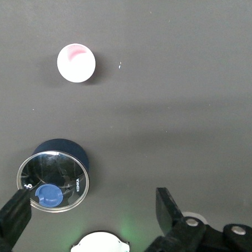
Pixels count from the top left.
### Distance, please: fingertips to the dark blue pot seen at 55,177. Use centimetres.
37.6 cm

